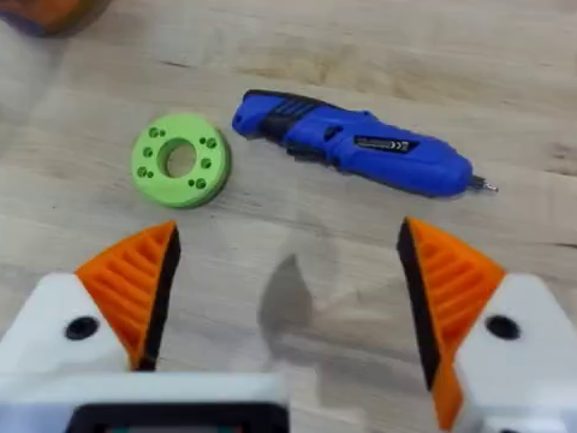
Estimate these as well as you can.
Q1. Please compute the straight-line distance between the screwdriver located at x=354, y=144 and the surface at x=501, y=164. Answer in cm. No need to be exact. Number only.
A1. 13

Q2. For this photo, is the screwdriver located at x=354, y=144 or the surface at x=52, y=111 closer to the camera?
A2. screwdriver located at x=354, y=144

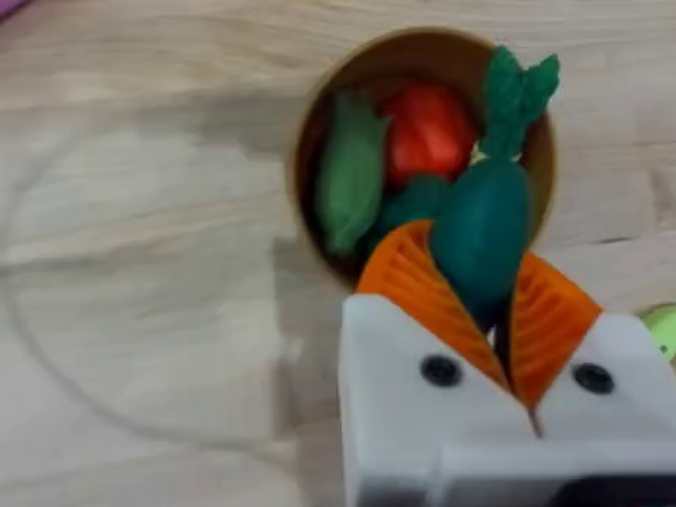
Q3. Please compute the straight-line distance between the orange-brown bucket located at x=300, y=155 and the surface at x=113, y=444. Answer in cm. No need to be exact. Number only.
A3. 23

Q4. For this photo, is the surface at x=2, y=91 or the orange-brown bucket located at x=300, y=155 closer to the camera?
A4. orange-brown bucket located at x=300, y=155

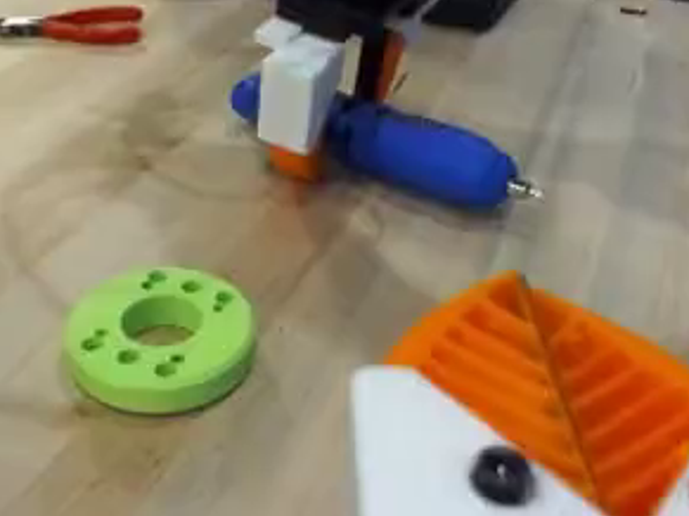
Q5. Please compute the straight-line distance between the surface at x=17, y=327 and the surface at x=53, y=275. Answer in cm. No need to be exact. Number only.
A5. 4

